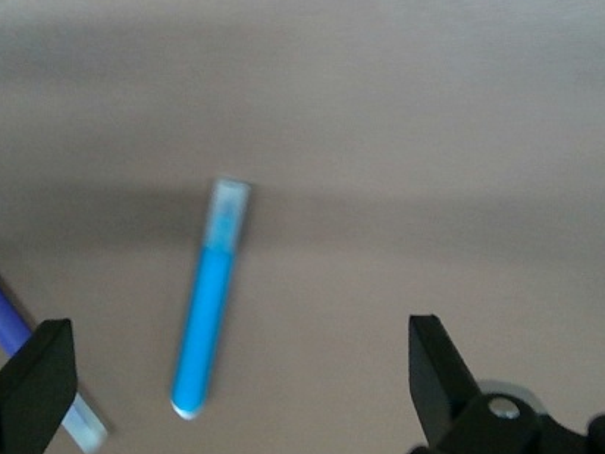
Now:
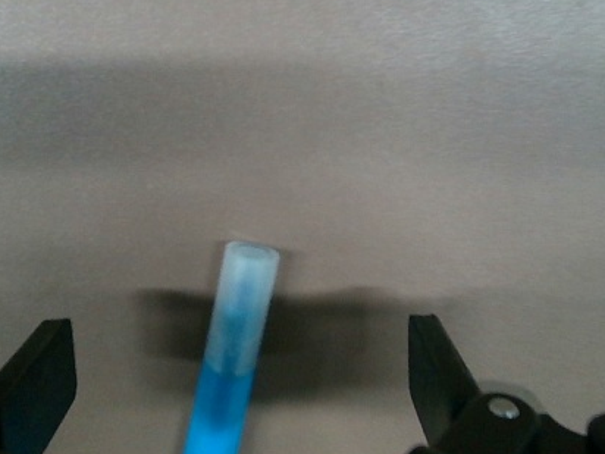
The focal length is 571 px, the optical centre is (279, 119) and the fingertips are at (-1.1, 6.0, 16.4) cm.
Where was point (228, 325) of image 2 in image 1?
[215, 222]
